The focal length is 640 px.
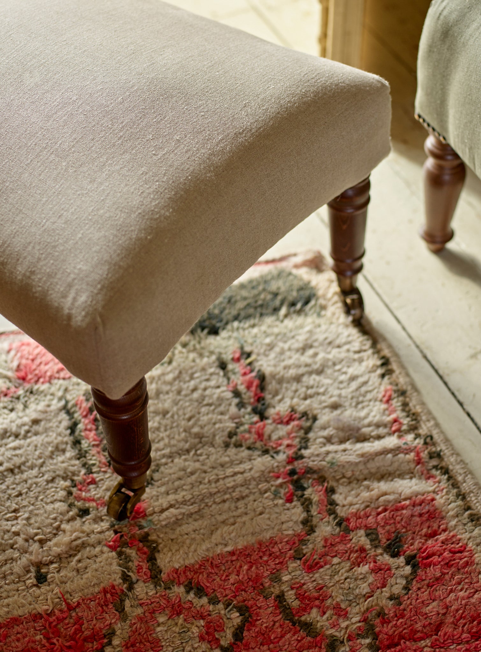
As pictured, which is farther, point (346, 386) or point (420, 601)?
point (346, 386)

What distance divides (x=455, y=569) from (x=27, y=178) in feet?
1.93

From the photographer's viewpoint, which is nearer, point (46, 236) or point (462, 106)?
point (46, 236)

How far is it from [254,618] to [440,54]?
0.69 m

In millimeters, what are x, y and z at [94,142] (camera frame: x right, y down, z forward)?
(-131, -165, 570)

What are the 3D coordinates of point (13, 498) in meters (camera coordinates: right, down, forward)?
(-0.27, 0.21, 0.76)

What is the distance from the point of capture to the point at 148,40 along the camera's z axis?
68cm

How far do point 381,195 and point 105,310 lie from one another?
30.4 inches

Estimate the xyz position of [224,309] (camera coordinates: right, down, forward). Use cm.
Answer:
(-2, -2, 97)

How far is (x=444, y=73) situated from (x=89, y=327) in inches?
22.0

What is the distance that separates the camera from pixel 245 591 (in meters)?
0.68

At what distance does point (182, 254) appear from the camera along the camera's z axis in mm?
544

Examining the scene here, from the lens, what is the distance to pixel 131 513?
0.74 metres

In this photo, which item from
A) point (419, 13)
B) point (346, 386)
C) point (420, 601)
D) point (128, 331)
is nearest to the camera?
point (128, 331)

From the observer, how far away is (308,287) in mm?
991

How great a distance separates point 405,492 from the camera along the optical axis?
0.76 m

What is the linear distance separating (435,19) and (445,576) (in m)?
0.65

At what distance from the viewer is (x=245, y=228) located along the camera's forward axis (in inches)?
23.7

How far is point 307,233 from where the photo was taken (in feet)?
3.61

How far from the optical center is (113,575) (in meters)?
0.70

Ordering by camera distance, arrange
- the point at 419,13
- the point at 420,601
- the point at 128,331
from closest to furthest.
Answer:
the point at 128,331, the point at 420,601, the point at 419,13

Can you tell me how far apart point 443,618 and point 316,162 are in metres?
0.49

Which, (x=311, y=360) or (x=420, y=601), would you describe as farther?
(x=311, y=360)
